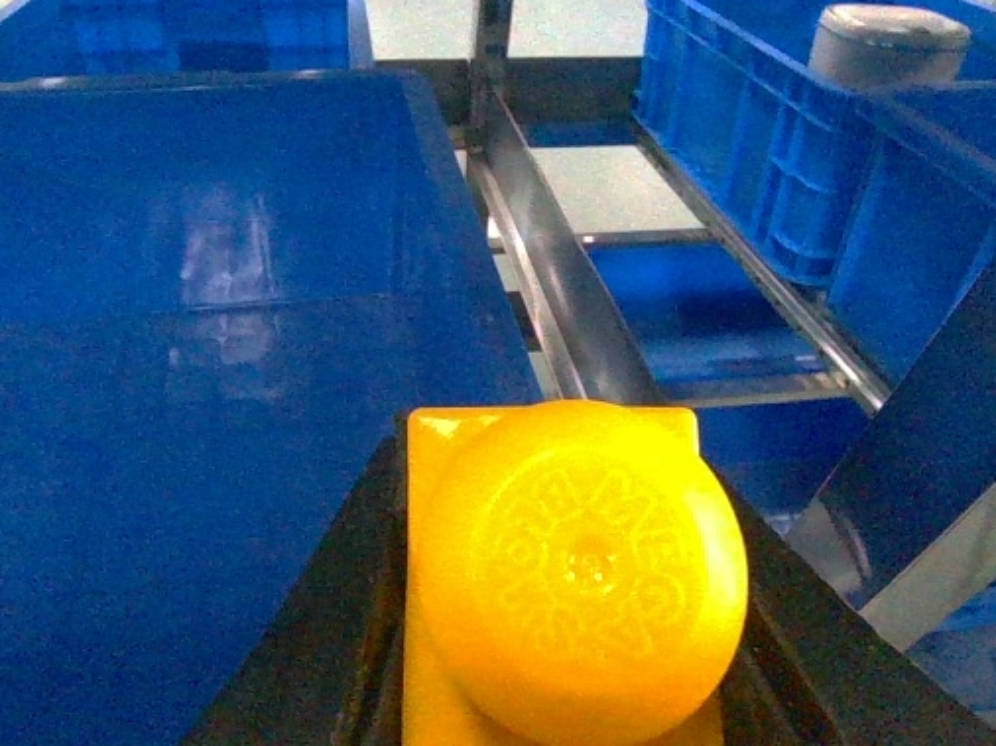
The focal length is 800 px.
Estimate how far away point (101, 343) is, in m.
0.54
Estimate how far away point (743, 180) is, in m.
0.73
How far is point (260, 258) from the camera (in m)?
0.55
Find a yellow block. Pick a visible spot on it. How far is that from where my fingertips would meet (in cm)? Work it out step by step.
Where the fingertips would meet: pixel (523, 471), depth: about 10.0 cm
Yellow block: pixel (579, 559), depth: about 6.4 cm
Forward = object depth - fingertip depth = 6.4 - 10.0 = -3.6 cm
Right of the fingertips: about 0.1 cm
Down from the fingertips: about -0.1 cm
Distance = sqrt(forward^2 + right^2 + down^2) = sqrt((-3.6)^2 + 0.1^2 + (-0.1)^2) = 3.6 cm
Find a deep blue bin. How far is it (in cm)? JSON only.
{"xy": [93, 26], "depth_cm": 86.4}
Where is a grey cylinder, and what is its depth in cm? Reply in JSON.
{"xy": [867, 46], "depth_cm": 78.8}
